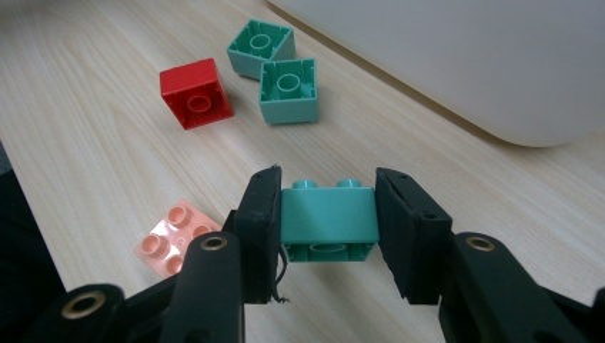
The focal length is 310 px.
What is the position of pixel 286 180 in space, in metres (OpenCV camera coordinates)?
(-0.009, 0.005, 0.168)

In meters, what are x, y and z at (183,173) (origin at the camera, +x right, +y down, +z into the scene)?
(-0.068, 0.002, 0.177)

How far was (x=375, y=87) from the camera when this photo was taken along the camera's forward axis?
194 mm

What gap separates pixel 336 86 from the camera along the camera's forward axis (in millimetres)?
197

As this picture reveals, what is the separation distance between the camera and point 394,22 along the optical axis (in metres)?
0.153

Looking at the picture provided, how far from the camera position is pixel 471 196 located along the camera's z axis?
155 millimetres

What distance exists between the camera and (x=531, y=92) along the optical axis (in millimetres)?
127

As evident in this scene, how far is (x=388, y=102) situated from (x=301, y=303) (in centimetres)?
12.4

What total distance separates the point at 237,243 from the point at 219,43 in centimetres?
19.9

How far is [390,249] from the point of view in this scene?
87mm

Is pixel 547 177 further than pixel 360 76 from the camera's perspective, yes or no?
No

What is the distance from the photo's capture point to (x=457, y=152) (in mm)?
167

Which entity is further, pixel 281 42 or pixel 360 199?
pixel 281 42

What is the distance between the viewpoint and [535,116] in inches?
5.29

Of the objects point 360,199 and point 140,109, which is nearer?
point 360,199

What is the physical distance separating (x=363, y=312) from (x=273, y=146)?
98 mm

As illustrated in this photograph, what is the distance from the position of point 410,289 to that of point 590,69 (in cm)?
10.3
